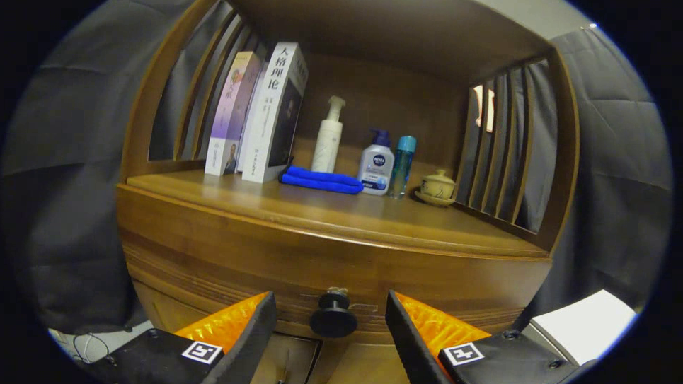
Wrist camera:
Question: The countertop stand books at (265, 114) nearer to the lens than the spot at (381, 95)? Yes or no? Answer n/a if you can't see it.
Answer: Yes

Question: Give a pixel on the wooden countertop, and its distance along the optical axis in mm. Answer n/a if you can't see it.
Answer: (333, 213), 236 mm

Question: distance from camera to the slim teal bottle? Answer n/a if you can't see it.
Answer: 445 mm

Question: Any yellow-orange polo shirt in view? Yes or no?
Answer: No

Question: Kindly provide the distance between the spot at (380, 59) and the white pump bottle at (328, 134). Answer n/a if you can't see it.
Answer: 284 mm

